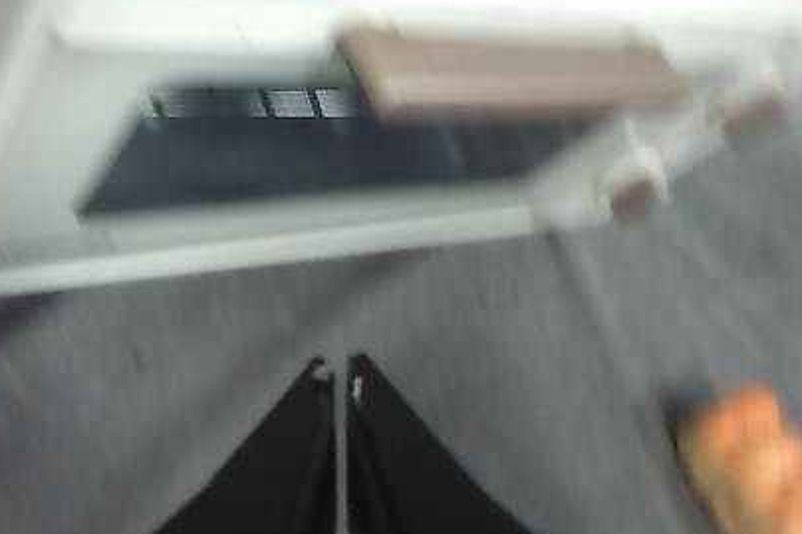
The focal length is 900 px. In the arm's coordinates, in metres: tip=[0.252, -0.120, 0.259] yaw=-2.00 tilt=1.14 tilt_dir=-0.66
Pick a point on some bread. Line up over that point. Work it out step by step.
Bread: at (789, 533)
Going straight down, the gripper lands: below the image
Gap right in the image ≈ 0.341 m
Gap up in the image ≈ 0.101 m
Image right, in the arm's axes = (cos(yaw), sin(yaw)) = (cos(-2.00), sin(-2.00)) = (-0.416, -0.909)
Image up, in the arm's axes = (-sin(yaw), cos(yaw)) = (0.909, -0.416)
Move = gap right × image right + gap up × image up = 0.341 × (-0.416, -0.909) + 0.101 × (0.909, -0.416) = (-0.050, -0.352) m
Goal = tip + move = (0.252, -0.120) + (-0.050, -0.352) = (0.202, -0.472) m
Length of the move = √((-0.050)² + (-0.352)²) = 0.356 m
Lined up already (within 0.02 m)? 0.356 ≥ 0.02, so no
